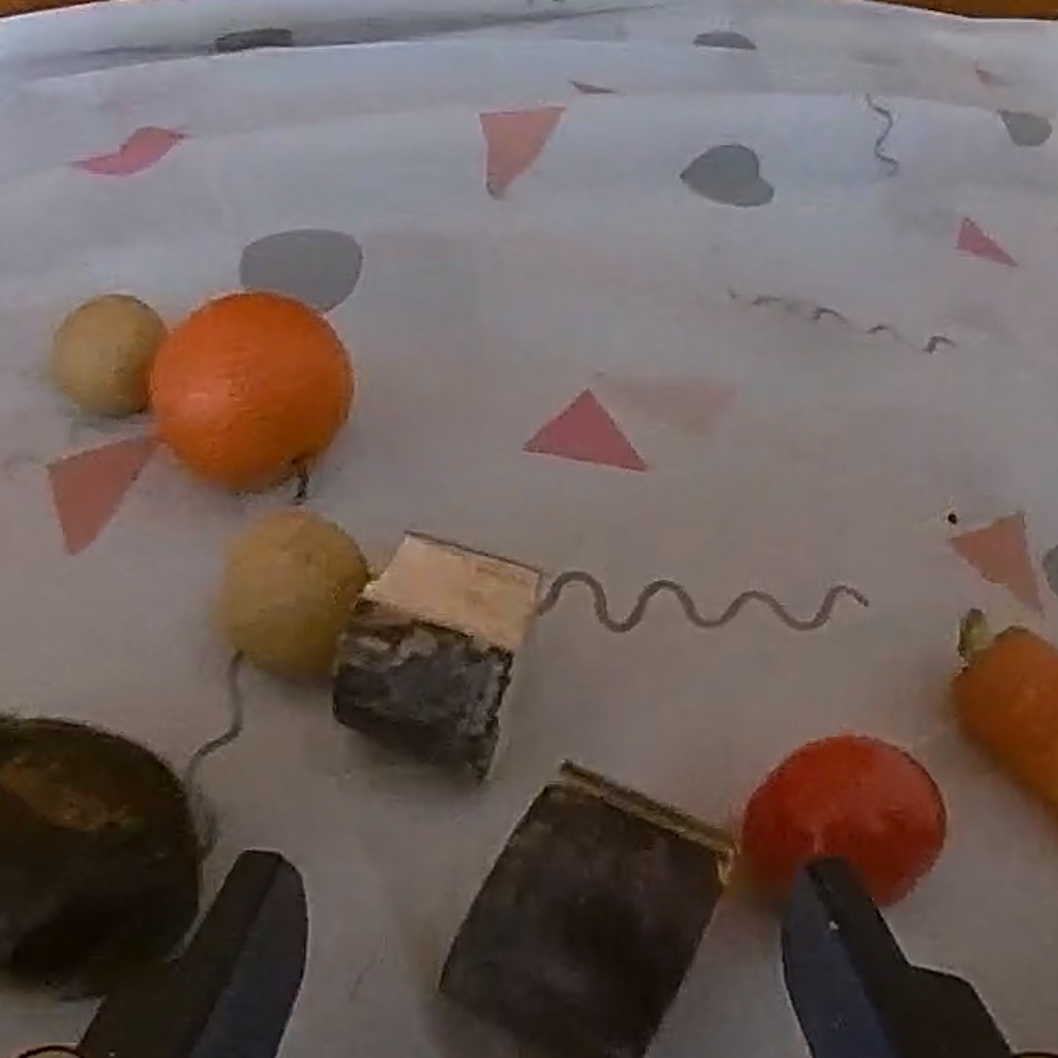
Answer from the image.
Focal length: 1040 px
which is nearer, the small tan ball or the dark wooden block
The dark wooden block
What would you say the width of the dark wooden block is? Report lengths in inches.
1.0 in
Compare the big orange with the flat dark stone: which one is closer to the camera?
The flat dark stone
